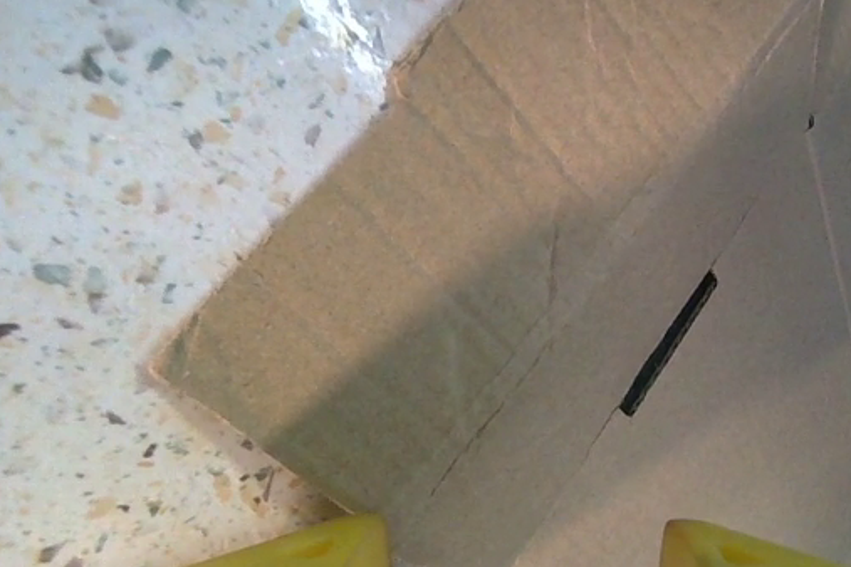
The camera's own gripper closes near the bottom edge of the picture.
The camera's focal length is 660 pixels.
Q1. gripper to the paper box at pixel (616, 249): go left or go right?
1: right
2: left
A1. 1

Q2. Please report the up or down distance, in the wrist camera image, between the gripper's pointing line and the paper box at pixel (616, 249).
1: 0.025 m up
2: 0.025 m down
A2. 1

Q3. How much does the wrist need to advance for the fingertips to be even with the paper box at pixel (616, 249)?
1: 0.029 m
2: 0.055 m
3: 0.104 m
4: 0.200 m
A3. 2

